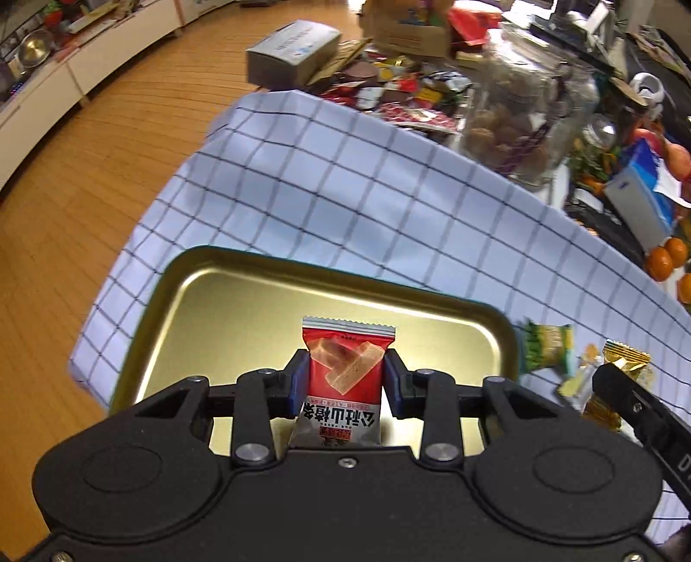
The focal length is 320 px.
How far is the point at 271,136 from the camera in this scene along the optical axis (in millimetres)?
297

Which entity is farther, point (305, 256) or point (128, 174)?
point (128, 174)

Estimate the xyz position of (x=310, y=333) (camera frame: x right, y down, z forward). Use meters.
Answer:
(-0.017, 0.023, 0.139)

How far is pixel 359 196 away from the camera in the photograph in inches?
11.21

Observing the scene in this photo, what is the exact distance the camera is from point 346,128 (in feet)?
0.945

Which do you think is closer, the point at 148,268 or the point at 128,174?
the point at 148,268

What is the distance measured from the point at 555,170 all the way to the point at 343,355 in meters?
0.345

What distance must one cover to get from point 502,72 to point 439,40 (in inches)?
9.45

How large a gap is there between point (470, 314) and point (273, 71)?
35.6cm

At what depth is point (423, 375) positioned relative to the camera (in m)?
0.101

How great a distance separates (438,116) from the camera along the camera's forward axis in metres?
0.325

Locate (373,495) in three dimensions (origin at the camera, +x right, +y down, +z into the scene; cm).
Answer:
(0.4, 3.8, 4.9)

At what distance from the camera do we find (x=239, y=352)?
0.250 meters

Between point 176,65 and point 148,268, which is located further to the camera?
point 176,65

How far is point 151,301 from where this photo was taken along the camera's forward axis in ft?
0.771

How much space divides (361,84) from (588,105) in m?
0.266

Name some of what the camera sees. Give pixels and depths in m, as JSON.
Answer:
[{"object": "red snack packet", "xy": [345, 368], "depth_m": 0.133}, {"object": "green packet", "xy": [546, 346], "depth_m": 0.229}, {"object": "wooden floor", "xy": [87, 172], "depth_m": 0.776}, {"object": "gold metal tray", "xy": [207, 302], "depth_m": 0.268}, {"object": "grey box", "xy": [293, 52], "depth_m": 0.318}, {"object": "blue checked cloth", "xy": [345, 172], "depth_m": 0.286}]

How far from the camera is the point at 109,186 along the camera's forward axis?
0.740m
